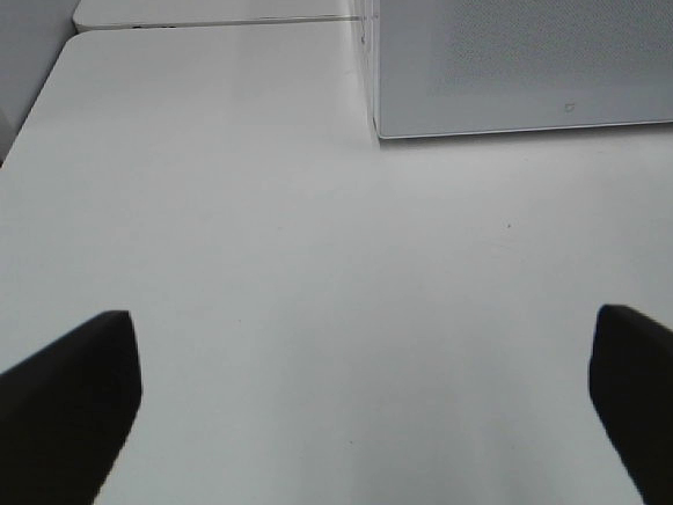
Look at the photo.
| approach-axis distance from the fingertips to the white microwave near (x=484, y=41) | 14.4 inches. |
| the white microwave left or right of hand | Right. |
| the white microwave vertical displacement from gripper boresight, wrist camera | Up by 1.2 inches. |
